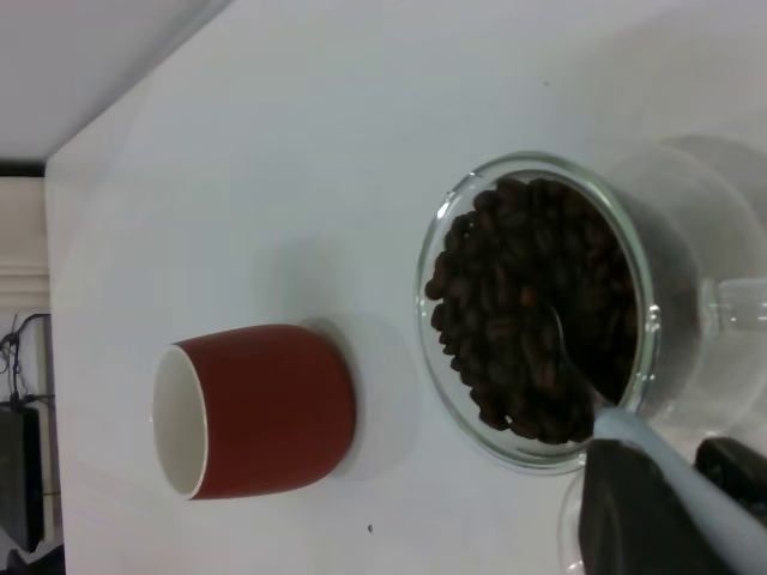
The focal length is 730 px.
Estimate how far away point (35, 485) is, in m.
1.29
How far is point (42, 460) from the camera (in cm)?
129.7
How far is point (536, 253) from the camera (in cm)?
20.3
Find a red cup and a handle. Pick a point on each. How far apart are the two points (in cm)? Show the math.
Red cup: at (254, 406), depth ≈ 35.5 cm
Handle: at (734, 304), depth ≈ 22.9 cm
Difference in the image plane ≈ 17.8 cm
Depth difference = 35.5 - 22.9 = 12.6 cm
Distance = sqrt(difference in the image plane^2 + depth difference^2) = sqrt(17.8^2 + 12.6^2) = 21.8 cm
